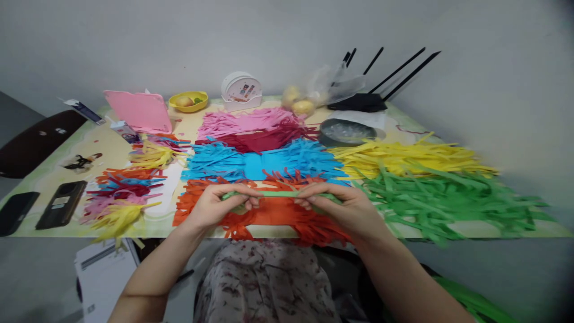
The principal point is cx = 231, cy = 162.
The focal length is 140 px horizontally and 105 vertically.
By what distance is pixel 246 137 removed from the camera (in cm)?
54.2

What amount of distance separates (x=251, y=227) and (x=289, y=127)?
0.434 metres

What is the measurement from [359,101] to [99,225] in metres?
1.085

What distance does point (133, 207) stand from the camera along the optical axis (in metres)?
0.357

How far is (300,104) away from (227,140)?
338 mm

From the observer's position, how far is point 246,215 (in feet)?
1.110

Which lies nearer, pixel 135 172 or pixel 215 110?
pixel 135 172

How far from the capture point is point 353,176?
420mm

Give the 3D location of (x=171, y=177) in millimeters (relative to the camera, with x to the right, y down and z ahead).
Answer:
(-189, 65, 454)

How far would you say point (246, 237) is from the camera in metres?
0.326

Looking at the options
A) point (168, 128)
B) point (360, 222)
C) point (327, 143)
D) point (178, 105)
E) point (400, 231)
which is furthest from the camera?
point (178, 105)

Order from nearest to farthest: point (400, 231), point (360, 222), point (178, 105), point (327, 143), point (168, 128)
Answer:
1. point (360, 222)
2. point (400, 231)
3. point (327, 143)
4. point (168, 128)
5. point (178, 105)

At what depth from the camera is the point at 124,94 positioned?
50.1 centimetres

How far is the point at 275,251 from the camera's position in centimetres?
43.4

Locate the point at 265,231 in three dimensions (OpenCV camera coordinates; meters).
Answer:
(0.083, 0.215, 0.335)

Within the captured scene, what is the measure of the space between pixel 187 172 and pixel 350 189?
404 millimetres

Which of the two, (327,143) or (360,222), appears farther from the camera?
(327,143)

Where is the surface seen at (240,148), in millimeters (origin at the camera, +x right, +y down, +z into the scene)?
(36, -68, 508)

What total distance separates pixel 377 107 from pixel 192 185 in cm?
86.8

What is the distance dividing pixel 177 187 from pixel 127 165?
0.228 metres

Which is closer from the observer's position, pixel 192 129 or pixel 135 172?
pixel 135 172

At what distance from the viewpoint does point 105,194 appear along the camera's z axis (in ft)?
1.327

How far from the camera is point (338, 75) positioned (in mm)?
522
